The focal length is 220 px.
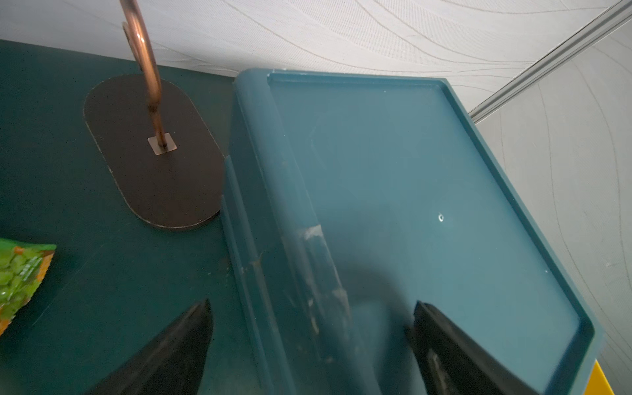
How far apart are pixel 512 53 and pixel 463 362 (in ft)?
2.274

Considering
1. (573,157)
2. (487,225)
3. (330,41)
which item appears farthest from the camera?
(573,157)

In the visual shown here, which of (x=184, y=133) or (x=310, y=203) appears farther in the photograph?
(x=184, y=133)

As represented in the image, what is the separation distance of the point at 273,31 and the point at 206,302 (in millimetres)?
383

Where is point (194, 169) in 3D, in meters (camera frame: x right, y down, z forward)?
(-0.152, -0.027, 0.283)

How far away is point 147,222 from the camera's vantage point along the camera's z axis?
24.3 centimetres

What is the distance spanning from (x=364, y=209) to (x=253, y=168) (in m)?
0.058

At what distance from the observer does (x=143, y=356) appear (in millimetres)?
65

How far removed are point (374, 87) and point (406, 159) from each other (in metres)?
0.054

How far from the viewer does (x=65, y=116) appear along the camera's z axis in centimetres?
26.3

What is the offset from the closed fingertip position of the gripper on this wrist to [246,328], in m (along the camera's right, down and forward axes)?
(-0.077, 0.097, 0.158)

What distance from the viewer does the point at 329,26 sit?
36.5cm

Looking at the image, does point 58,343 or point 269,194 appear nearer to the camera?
point 269,194

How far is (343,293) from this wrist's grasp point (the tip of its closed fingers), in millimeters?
23

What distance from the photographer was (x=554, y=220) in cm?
54.9

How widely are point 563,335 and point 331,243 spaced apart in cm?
16.0

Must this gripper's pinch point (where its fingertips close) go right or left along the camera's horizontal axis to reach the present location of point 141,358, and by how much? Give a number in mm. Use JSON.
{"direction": "left", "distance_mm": 50}

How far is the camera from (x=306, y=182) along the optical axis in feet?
0.340

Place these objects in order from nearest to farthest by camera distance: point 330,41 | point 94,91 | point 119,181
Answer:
point 119,181 < point 94,91 < point 330,41

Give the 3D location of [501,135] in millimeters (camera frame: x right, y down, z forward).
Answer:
(534, -148, 625)

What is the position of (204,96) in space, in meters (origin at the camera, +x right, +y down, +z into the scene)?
(-0.171, -0.140, 0.348)

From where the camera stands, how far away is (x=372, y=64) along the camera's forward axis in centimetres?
44.7

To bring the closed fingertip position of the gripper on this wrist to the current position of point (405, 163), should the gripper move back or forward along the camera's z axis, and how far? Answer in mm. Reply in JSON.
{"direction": "forward", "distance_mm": 42}

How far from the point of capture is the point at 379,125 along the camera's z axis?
0.141 m

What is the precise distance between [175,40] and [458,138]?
397mm

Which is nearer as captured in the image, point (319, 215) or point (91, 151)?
point (319, 215)

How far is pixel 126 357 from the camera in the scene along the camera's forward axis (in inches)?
8.23
